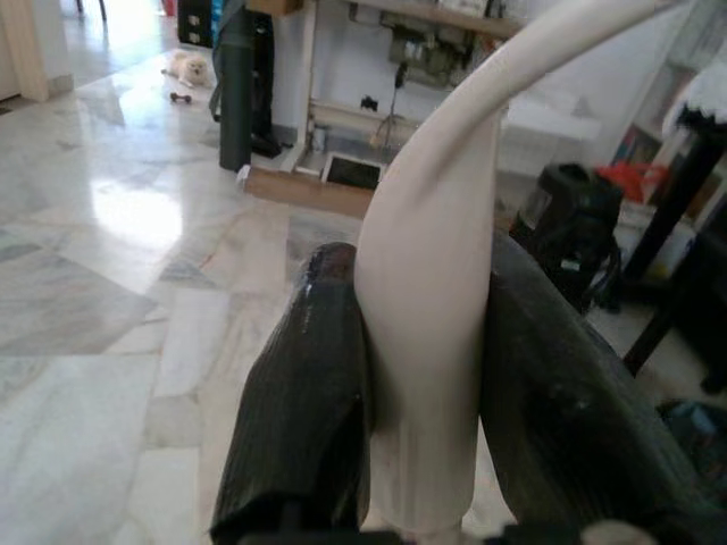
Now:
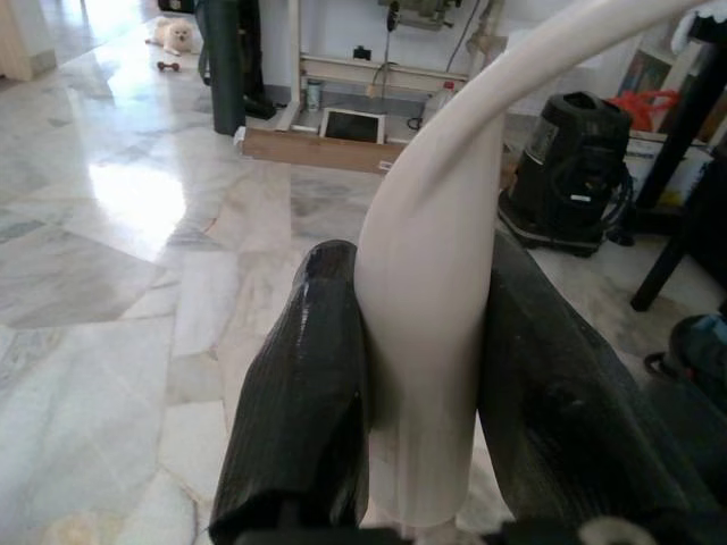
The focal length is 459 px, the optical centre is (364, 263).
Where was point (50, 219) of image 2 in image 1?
[47, 244]
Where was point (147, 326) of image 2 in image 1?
[131, 362]
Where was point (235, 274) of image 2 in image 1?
[225, 314]
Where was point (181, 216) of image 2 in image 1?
[177, 250]
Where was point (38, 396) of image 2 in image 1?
[10, 430]
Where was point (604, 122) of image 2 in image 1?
[596, 195]
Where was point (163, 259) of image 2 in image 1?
[154, 293]
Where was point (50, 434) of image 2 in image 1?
[17, 472]
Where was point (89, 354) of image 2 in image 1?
[69, 388]
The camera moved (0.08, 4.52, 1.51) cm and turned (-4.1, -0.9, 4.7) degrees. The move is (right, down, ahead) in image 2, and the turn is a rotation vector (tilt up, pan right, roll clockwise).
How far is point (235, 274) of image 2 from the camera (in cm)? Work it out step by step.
In image 1: (225, 314)
Lens distortion: small
With the camera's turn undone = (225, 314) rotated by (4.1, 0.9, -4.7) degrees = (237, 292)
Parallax in y = 292 - 274 = 18 px
Pixels from centre = 292 - 263 = 29 px
Depth = (focal length · move down - pixels from centre · move ahead) / parallax = (459 · 4.52 - 29 · 1.51) / 18 = (2074.68 - 43.79) / 18 = 2030.89 / 18 = 112.8 cm
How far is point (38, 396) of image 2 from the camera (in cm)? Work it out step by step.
In image 1: (10, 430)
Lens distortion: small
With the camera's turn undone = (10, 430) rotated by (4.1, 0.9, -4.7) degrees = (43, 419)
Parallax in y = 419 - 396 = 23 px
Pixels from centre = 419 - 263 = 156 px
Depth = (focal length · move down - pixels from centre · move ahead) / parallax = (459 · 4.52 - 156 · 1.51) / 23 = (2074.68 - 235.56) / 23 = 1839.12 / 23 = 80.0 cm
